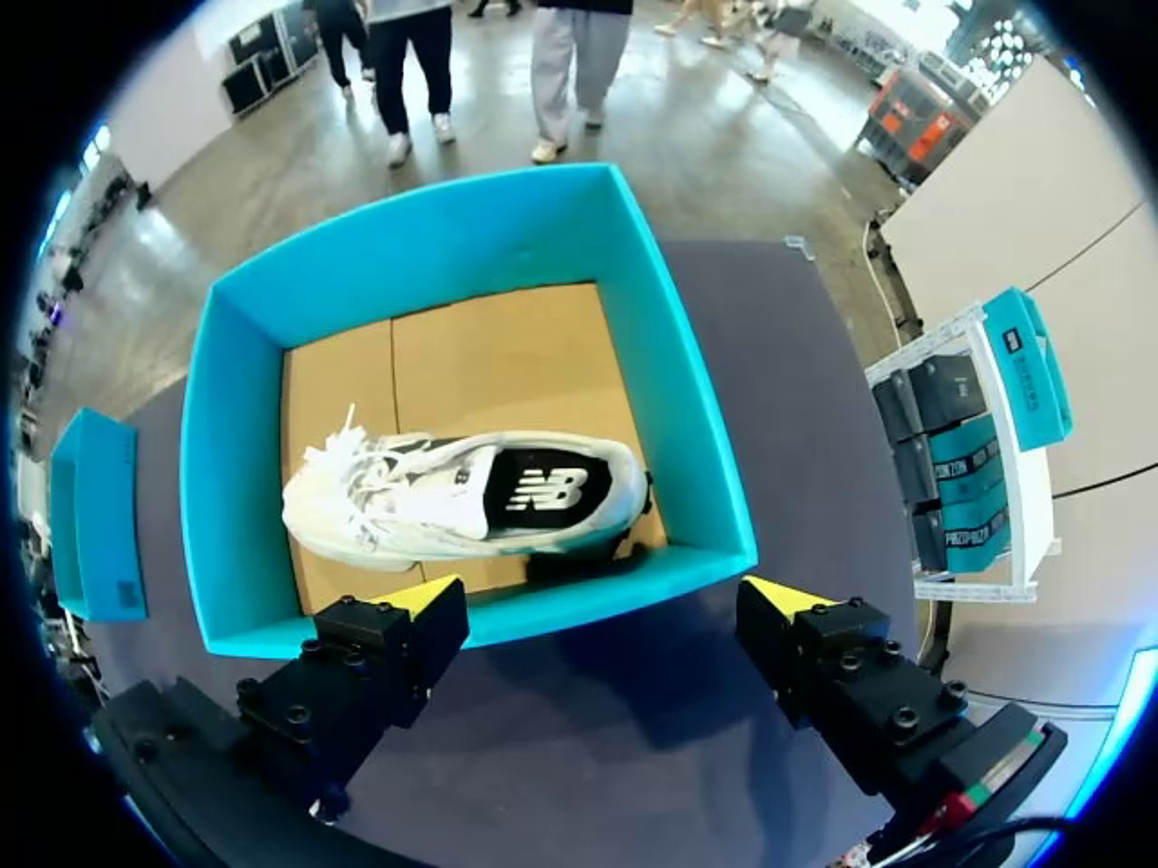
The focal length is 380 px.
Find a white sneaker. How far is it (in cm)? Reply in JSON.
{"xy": [395, 152], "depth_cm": 127.9}
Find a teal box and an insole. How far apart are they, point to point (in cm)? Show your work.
Teal box: pixel (565, 225), depth ≈ 28.3 cm
Insole: pixel (529, 501), depth ≈ 21.7 cm
Offset across the image ≈ 21.9 cm
Depth offset = 28.3 - 21.7 = 6.6 cm
Total distance = sqrt(offset across the image^2 + depth offset^2) = sqrt(21.9^2 + 6.6^2) = 22.9 cm
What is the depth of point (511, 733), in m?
0.261
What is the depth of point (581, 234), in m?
0.296
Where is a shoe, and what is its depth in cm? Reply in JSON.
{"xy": [395, 501], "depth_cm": 20.4}
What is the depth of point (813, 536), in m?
0.340
